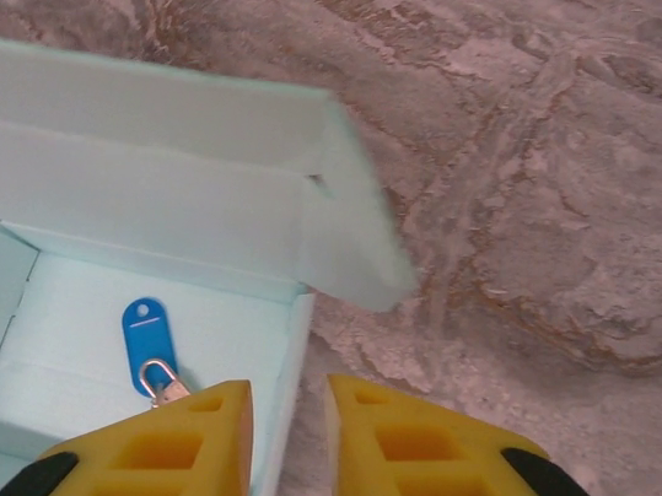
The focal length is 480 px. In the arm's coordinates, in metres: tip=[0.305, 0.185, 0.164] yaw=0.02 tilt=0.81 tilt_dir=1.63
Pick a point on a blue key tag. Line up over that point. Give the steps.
Blue key tag: pixel (144, 319)
Going straight down, the gripper lands at: (299, 402)
Offset right in the picture ~ -0.078 m
Offset up in the picture ~ 0.041 m
Picture right, in the arm's axes = (cos(yaw), sin(yaw)) = (cos(0.02), sin(0.02)) = (1.000, 0.020)
Picture up, in the arm's axes = (-sin(yaw), cos(yaw)) = (-0.020, 1.000)
Move = offset right * picture right + offset up * picture up = -0.078 * (1.000, 0.020) + 0.041 * (-0.020, 1.000) = (-0.079, 0.039) m
New position = tip + move = (0.305, 0.185) + (-0.079, 0.039) = (0.226, 0.224) m
Distance to move = sqrt((-0.079)**2 + 0.039**2) = 0.088 m
Lined up to begin with (within 0.02 m)? 0.088 >= 0.02, so no
